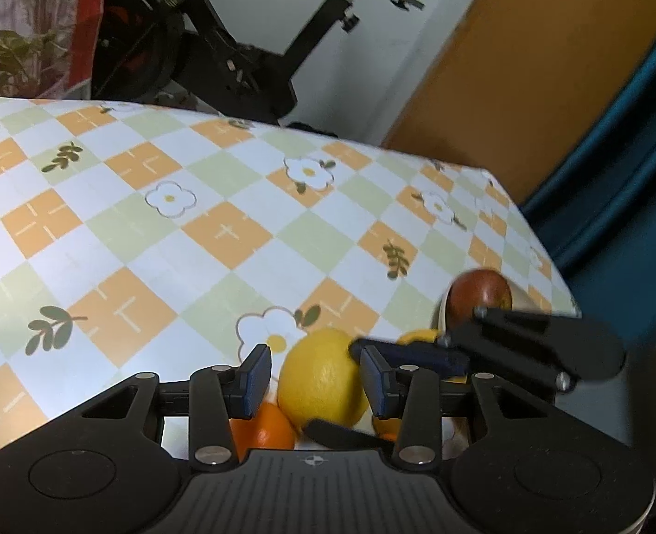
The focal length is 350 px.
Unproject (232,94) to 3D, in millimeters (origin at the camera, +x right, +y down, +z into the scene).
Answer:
(-275, -508, 906)

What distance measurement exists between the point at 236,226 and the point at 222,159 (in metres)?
0.09

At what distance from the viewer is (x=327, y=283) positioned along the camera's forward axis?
0.28 m

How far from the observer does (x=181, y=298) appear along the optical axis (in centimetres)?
22.1

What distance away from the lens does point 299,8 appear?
0.92 metres

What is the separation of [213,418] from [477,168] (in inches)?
26.96

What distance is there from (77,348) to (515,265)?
506 mm

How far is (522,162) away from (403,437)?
0.69 m

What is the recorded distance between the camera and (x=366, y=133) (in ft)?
4.12

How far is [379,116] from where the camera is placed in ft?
3.87

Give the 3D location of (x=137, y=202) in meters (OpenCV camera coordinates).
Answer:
(-0.155, -0.053, 0.251)

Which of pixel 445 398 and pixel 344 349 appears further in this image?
pixel 344 349

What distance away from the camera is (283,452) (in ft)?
0.20

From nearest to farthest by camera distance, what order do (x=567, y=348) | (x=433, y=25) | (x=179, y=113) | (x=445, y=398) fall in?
(x=445, y=398) < (x=567, y=348) < (x=179, y=113) < (x=433, y=25)

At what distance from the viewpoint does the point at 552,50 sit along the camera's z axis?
0.42 meters

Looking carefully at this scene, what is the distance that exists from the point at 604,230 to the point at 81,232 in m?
0.79

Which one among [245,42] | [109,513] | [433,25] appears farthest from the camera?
[245,42]

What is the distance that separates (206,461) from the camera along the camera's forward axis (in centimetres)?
5.7

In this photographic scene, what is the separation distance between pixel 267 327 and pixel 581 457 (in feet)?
0.69

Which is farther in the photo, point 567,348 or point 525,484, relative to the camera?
point 567,348

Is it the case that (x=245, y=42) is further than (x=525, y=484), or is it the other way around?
(x=245, y=42)

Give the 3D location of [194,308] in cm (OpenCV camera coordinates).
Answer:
(-9.0, 2.8, 22.2)

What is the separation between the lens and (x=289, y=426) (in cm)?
16.8
